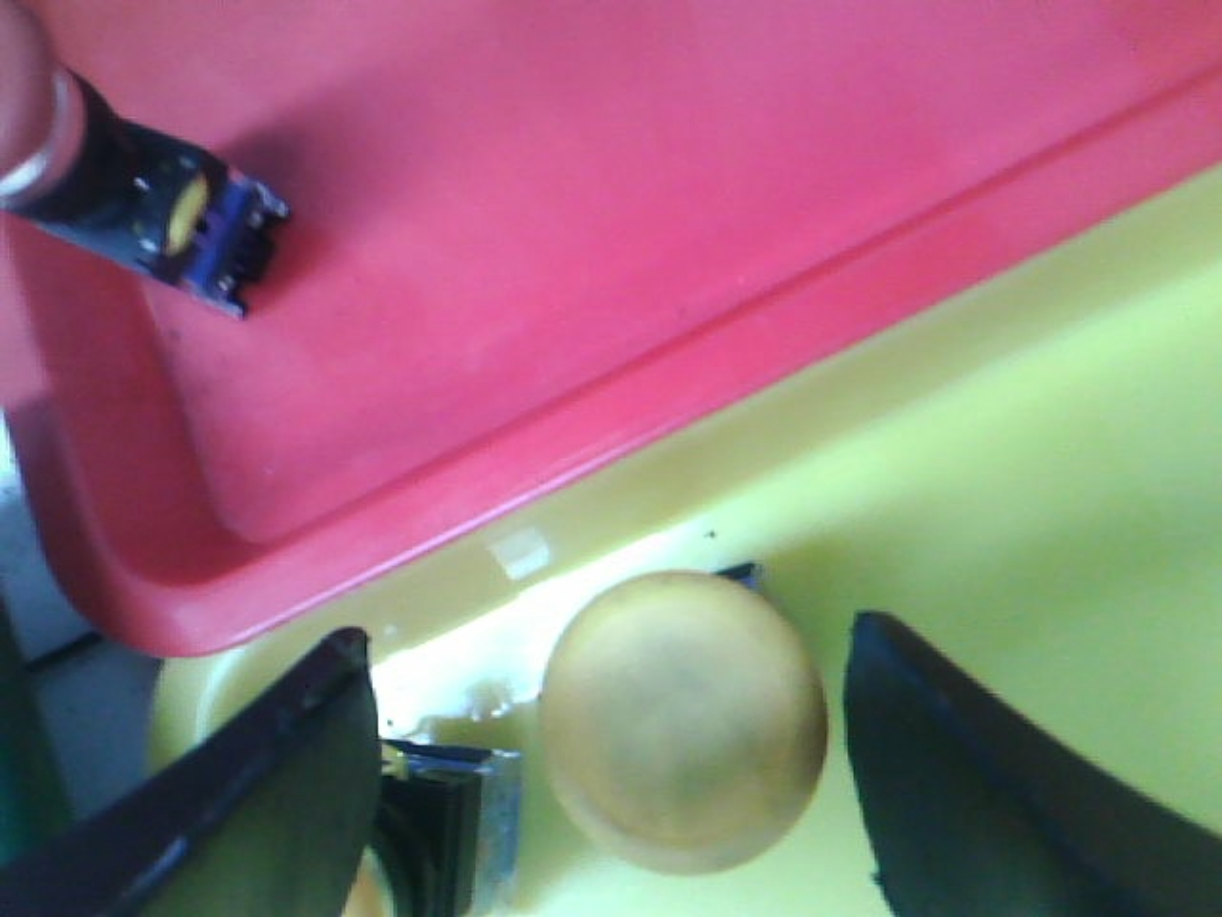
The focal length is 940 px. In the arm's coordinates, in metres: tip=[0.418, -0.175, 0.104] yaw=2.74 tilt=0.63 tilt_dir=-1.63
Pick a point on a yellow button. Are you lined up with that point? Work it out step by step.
Yellow button: pixel (682, 719)
Spot straight below the gripper: (640, 692)
Gap right in the picture ≈ 0.005 m
Gap up in the picture ≈ -0.003 m
Picture right, in the arm's axes = (cos(yaw), sin(yaw)) = (cos(2.74), sin(2.74)) = (-0.920, 0.391)
Picture up, in the arm's axes = (-sin(yaw), cos(yaw)) = (-0.391, -0.920)
Move = gap right × picture right + gap up × picture up = 0.005 × (-0.920, 0.391) + (-0.003) × (-0.391, -0.920) = (-0.003, 0.005) m
Goal = tip + move = (0.418, -0.175) + (-0.003, 0.005) = (0.415, -0.170) m
Distance to move = √((-0.003)² + 0.005²) = 0.006 m
Lined up (within 0.02 m)? 0.006 < 0.02, so yes
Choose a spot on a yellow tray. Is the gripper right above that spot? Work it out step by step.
Yellow tray: pixel (1032, 480)
Spot straight below the gripper: (640, 692)
Gap right in the picture ≈ 0.062 m
Gap up in the picture ≈ 0.037 m
Picture right, in the arm's axes = (cos(yaw), sin(yaw)) = (cos(2.74), sin(2.74)) = (-0.920, 0.391)
Picture up, in the arm's axes = (-sin(yaw), cos(yaw)) = (-0.391, -0.920)
Move = gap right × picture right + gap up × picture up = 0.062 × (-0.920, 0.391) + 0.037 × (-0.391, -0.920) = (-0.072, -0.010) m
Goal = tip + move = (0.418, -0.175) + (-0.072, -0.010) = (0.346, -0.185) m
Distance to move = √((-0.072)² + (-0.010)²) = 0.073 m
Lined up (within 0.02 m)? 0.073 ≥ 0.02, so no
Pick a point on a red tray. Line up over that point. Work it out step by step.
Red tray: pixel (575, 251)
Spot straight below the gripper: (640, 692)
Gap right in the picture ≈ -0.028 m
Gap up in the picture ≈ 0.095 m
Picture right, in the arm's axes = (cos(yaw), sin(yaw)) = (cos(2.74), sin(2.74)) = (-0.920, 0.391)
Picture up, in the arm's axes = (-sin(yaw), cos(yaw)) = (-0.391, -0.920)
Move = gap right × picture right + gap up × picture up = -0.028 × (-0.920, 0.391) + 0.095 × (-0.391, -0.920) = (-0.011, -0.098) m
Goal = tip + move = (0.418, -0.175) + (-0.011, -0.098) = (0.407, -0.273) m
Distance to move = √((-0.011)² + (-0.098)²) = 0.099 m
Already lined up (within 0.02 m)? 0.099 ≥ 0.02, so no
